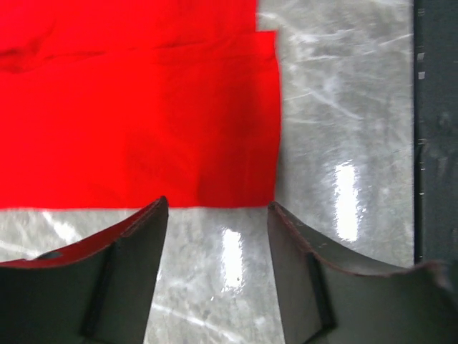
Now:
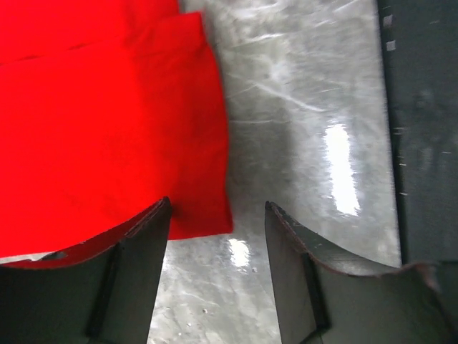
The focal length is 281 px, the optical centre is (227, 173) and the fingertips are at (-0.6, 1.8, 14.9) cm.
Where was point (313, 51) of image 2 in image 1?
[360, 73]
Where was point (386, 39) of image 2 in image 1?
[418, 70]
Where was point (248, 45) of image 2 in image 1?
[309, 62]
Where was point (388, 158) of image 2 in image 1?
[411, 163]
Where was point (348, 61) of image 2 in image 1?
[386, 83]
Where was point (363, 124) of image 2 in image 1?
[393, 133]
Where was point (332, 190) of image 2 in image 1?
[362, 185]
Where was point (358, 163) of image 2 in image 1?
[386, 164]
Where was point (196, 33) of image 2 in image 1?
[269, 47]
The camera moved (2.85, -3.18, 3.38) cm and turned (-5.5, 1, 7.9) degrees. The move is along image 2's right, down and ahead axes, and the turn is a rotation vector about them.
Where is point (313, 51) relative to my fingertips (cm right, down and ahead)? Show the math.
In image 1: (360, 73)
Lens distortion: small
Corrected for the turn = (360, 73) rotated by (5.5, -1, -7.9) degrees = (342, 24)
Disparity in x = 342 - 313 = 29 px
Pixels from centre = 342 - 227 = 115 px
Depth = (focal length * move right - pixels from centre * move ahead) / disparity = (281 * 2.85 - 115 * 3.38) / 29 = (800.85 - 388.7) / 29 = 412.15 / 29 = 14.2 cm
Right of the camera = (x - centre x) * depth / focal length = (313 - 227) * 14.2 / 281 = 4.3 cm
Down from the camera = (y - centre y) * depth / focal length = (51 - 173) * 14.2 / 281 = -6.2 cm
From the fingertips = (right, down, depth) - fingertips = (4.3, -6.2, 14.2) - (-0.6, 1.8, 14.9) = (4.9, -8.0, -0.7) cm
Would closing now pinch that exact spot? no
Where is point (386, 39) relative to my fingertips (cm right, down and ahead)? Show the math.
In image 1: (418, 70)
Lens distortion: small
Corrected for the turn = (418, 70) rotated by (5.5, -1, -7.9) degrees = (401, 13)
Disparity in y = 13 - 39 = -26 px
Pixels from centre = 13 - 173 = -160 px
Depth = (focal length * move down - pixels from centre * move ahead) / disparity = (281 * (-3.18) - (-160) * 3.38) / (-26) = (-893.58 - (-540.8)) / (-26) = -352.78 / (-26) = 13.6 cm
Right of the camera ~ 7.8 cm
Down from the camera ~ -6.6 cm
From the fingertips = (right, down, depth) - fingertips = (7.8, -6.6, 13.6) - (-0.6, 1.8, 14.9) = (8.4, -8.4, -1.3) cm
Would closing now pinch that exact spot? no
